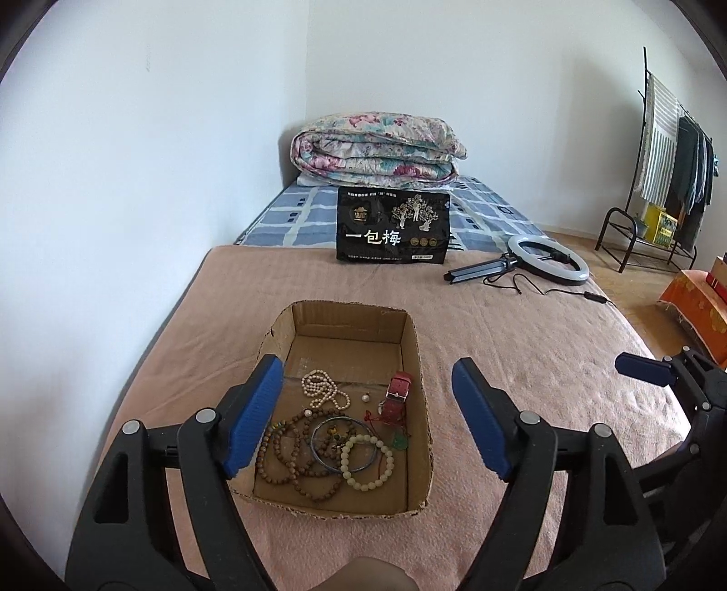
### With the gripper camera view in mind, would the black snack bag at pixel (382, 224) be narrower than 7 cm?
Nope.

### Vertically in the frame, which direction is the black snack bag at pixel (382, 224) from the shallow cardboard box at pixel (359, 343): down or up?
Up.

